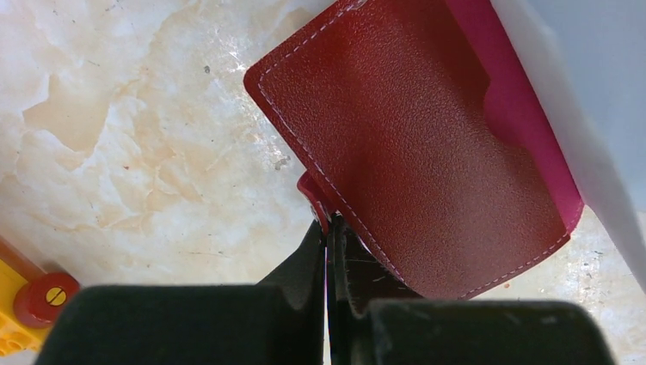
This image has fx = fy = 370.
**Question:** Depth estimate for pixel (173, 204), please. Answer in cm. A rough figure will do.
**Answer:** 17 cm.

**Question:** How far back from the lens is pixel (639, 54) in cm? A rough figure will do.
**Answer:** 11 cm.

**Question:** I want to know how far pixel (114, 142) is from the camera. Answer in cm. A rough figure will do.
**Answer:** 16 cm.

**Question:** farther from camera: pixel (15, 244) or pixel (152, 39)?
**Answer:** Pixel (15, 244).

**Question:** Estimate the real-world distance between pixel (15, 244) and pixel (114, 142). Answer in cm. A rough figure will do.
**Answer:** 10 cm.

